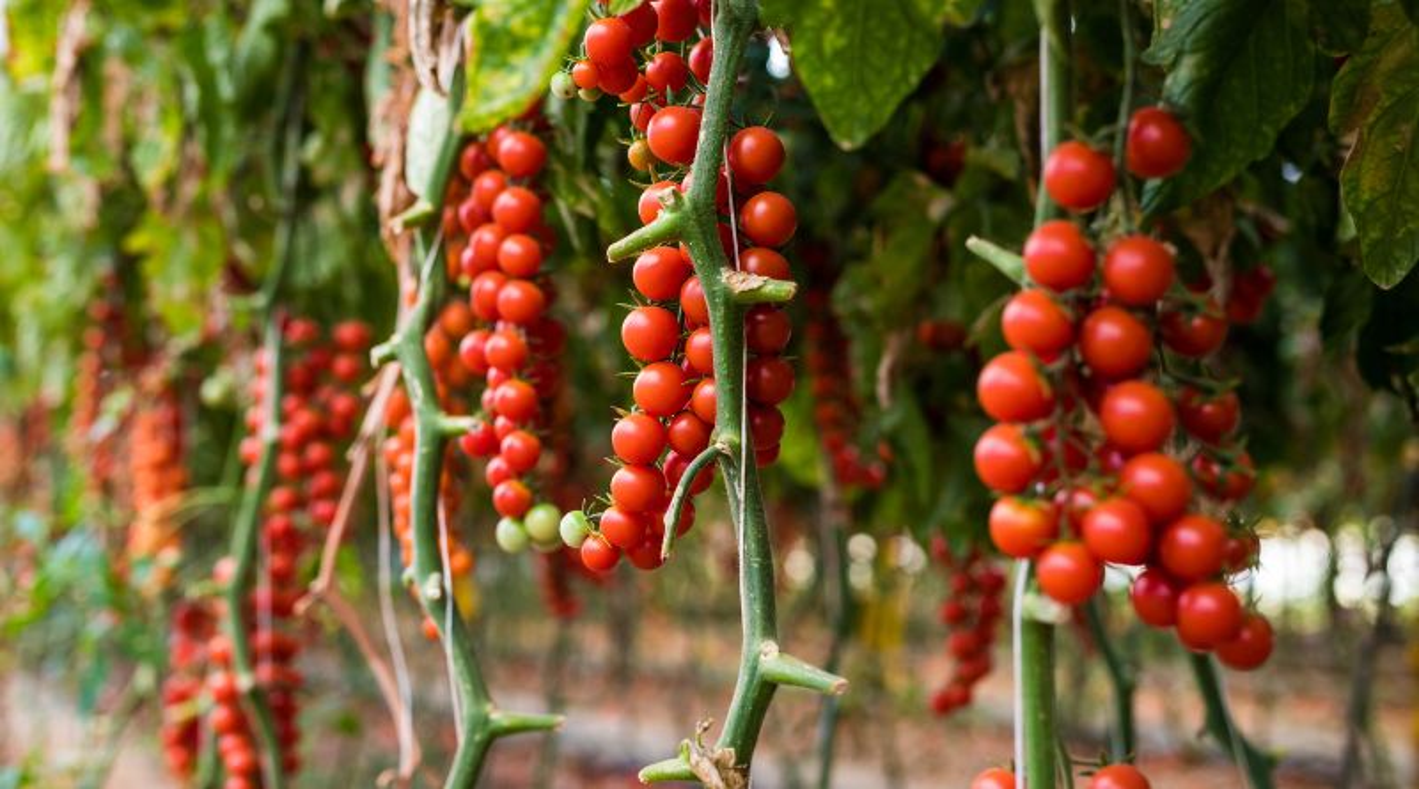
Does the red fruit bunch @ column 1120, row 424 measure wider than 140 mm across?
(A) Yes
(B) No

B

Along whichever side is longest, how long is the red fruit bunch @ column 1120, row 424?
(A) 326 mm
(B) 210 mm

B

What is the depth value of the red fruit bunch @ column 1120, row 424?
(A) 380 mm
(B) 559 mm

B

